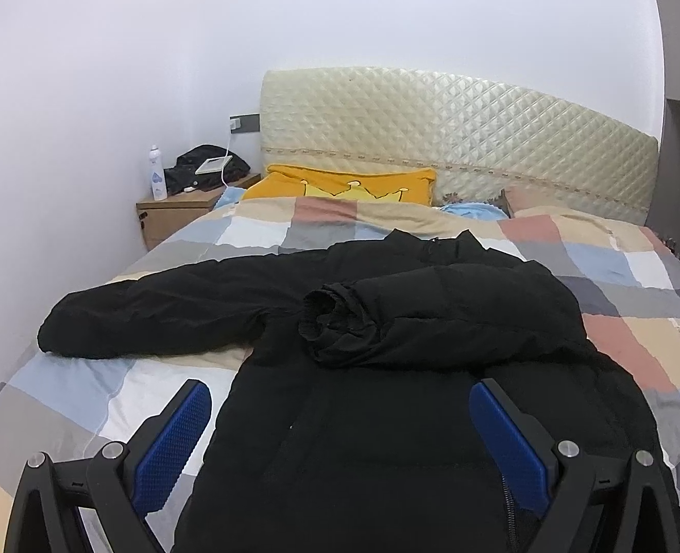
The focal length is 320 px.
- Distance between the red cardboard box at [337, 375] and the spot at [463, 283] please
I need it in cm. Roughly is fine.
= not visible
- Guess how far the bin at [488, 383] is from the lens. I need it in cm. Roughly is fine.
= can't see any bin
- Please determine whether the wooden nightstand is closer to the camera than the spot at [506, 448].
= no
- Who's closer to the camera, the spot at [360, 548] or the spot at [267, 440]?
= spot at [360, 548]
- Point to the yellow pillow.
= [345, 184]
